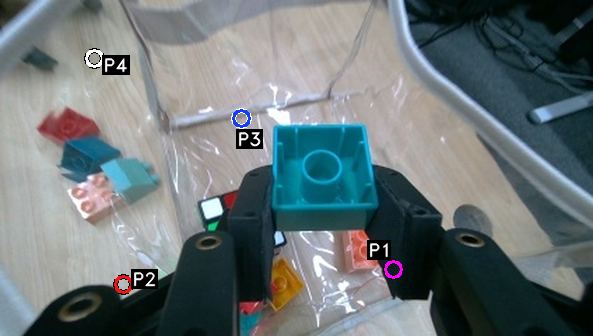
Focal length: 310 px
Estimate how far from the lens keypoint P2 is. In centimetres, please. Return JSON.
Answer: {"answer_cm": 25.4}
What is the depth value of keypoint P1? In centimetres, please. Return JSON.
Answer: {"answer_cm": 7.4}
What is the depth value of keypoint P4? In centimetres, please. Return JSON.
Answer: {"answer_cm": 33.8}
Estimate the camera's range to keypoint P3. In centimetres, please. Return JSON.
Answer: {"answer_cm": 34.2}
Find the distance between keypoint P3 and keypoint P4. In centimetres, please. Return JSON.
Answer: {"answer_cm": 17.8}
